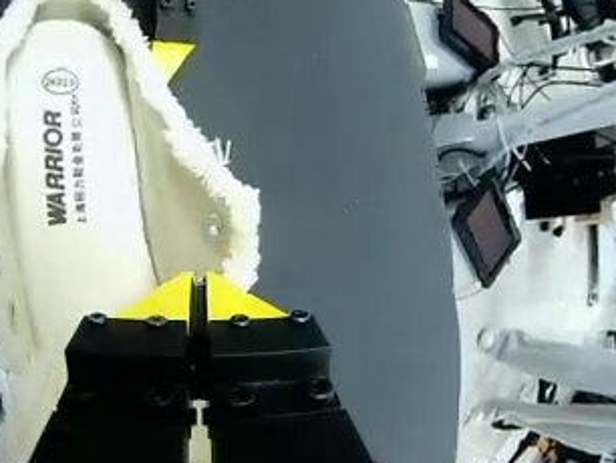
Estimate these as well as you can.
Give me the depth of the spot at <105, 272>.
174 mm

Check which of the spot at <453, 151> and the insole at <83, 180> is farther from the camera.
The spot at <453, 151>

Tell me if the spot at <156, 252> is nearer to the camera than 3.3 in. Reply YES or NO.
NO

